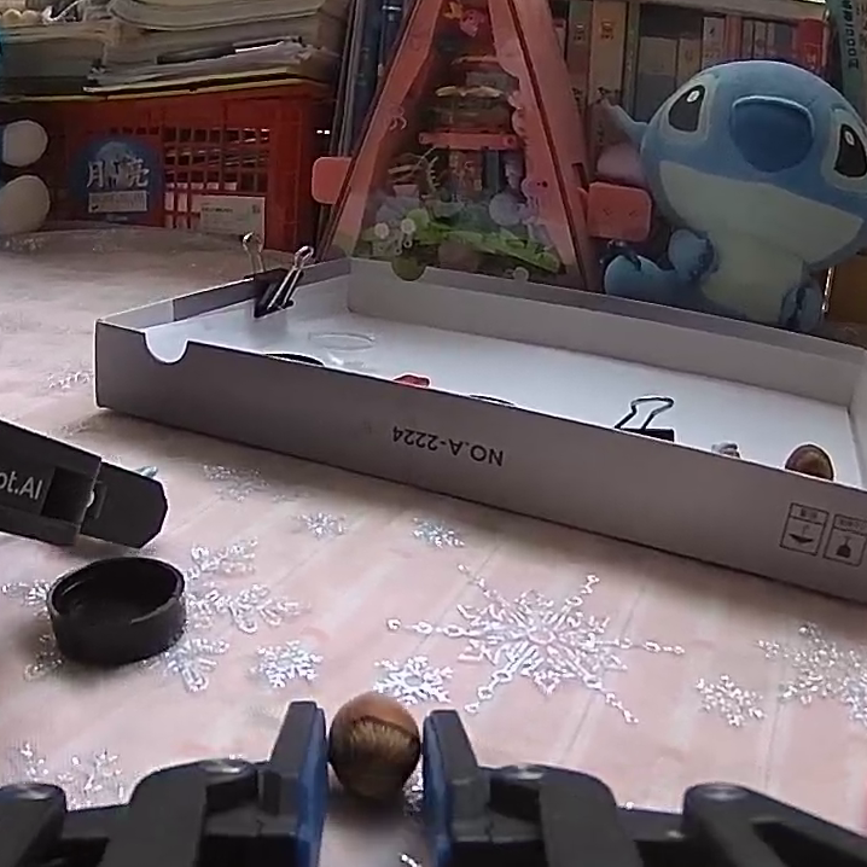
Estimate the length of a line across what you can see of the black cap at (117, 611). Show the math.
Real size ≈ 3.2 cm
Opposite edges: (51, 623), (185, 600)
Apparent size = √((185 - 51)² + (623 - 600)²) = 136 px
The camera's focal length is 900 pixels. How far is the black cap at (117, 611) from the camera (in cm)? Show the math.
Distance = focal length × real size / apparent size = 900 × 3.2 / 136 = 21.2 cm
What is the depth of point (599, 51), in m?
0.582
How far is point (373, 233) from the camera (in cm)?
56.0
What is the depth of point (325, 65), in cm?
62.3
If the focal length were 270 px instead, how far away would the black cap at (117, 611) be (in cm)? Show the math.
Distance = focal length × real size / apparent size = 270 × 3.2 / 136 = 6.4 cm
